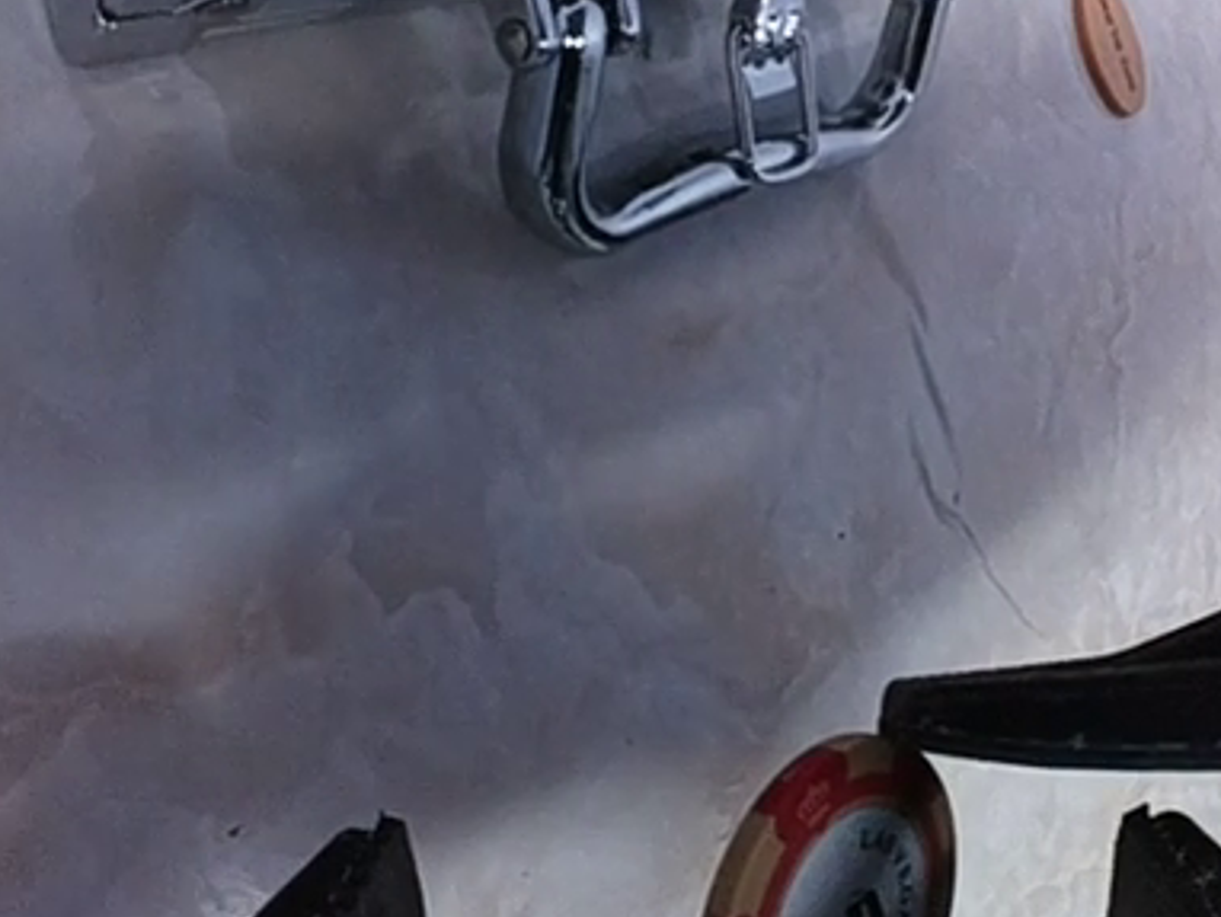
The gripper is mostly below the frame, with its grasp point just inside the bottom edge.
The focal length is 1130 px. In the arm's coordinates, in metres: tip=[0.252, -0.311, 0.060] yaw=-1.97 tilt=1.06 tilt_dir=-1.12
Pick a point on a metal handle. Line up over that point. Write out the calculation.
Metal handle: at (564, 33)
Spot straight below the gripper: (762, 882)
Offset right in the image ≈ -0.002 m
Offset up in the image ≈ 0.093 m
Image right, in the arm's axes = (cos(yaw), sin(yaw)) = (cos(-1.97), sin(-1.97)) = (-0.389, -0.921)
Image up, in the arm's axes = (-sin(yaw), cos(yaw)) = (0.921, -0.389)
Move = offset right * image right + offset up * image up = -0.002 * (-0.389, -0.921) + 0.093 * (0.921, -0.389) = (0.086, -0.034) m
Goal = tip + move = (0.252, -0.311) + (0.086, -0.034) = (0.338, -0.345) m
Length of the move = sqrt(0.086^2 + (-0.034)^2) = 0.092 m
Lined up to begin with (within 0.02 m)? 0.092 >= 0.02, so no
